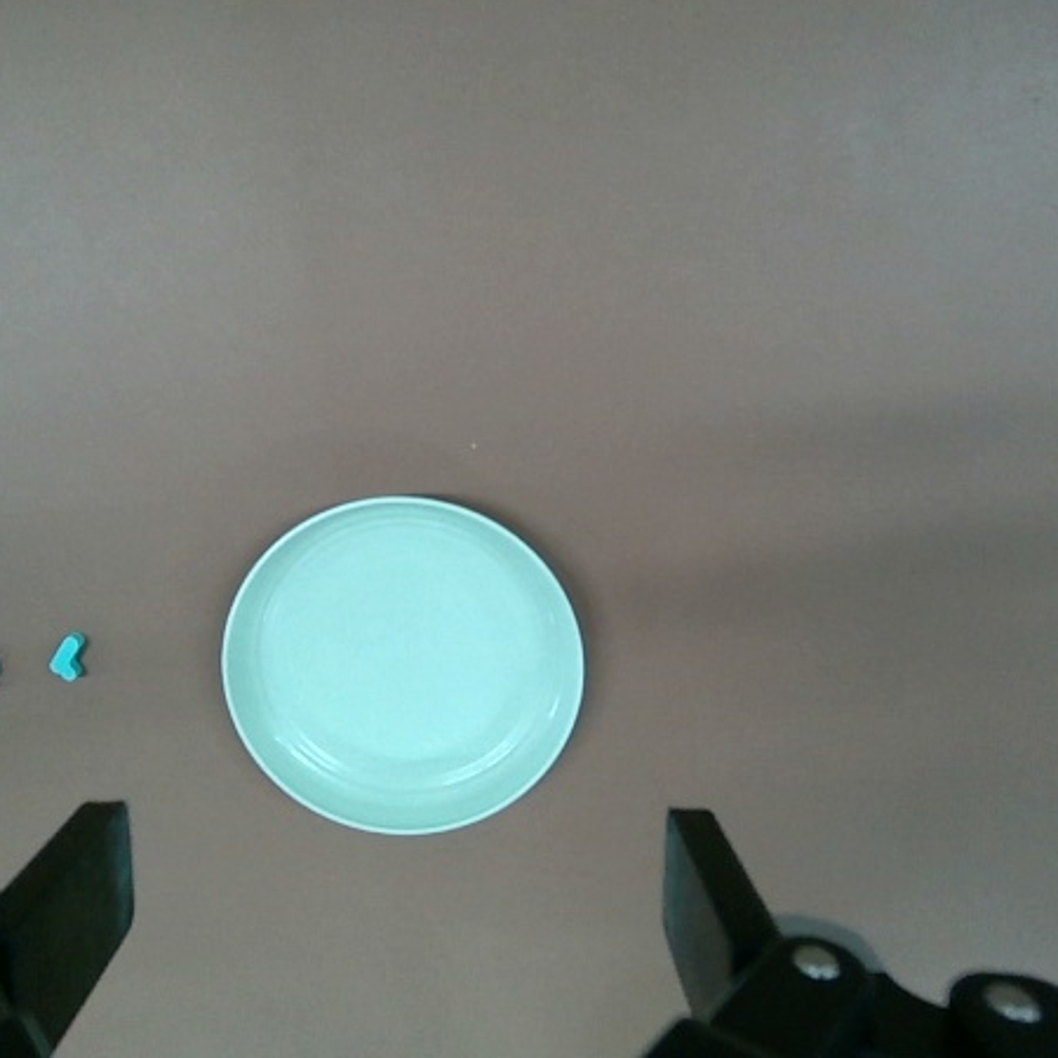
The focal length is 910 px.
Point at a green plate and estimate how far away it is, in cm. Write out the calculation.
Pixel: (405, 664)
Endpoints: (278, 540), (527, 789)
Size in pixels = sqrt((527 - 278)**2 + (789 - 540)**2) = 352 px
Real size ~ 19.8 cm
Depth = focal length * real size / size in pixels = 910 * 19.8 / 352 = 51.2 cm
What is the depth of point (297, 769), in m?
0.52
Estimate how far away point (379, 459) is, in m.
0.50
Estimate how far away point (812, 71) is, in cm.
45.2
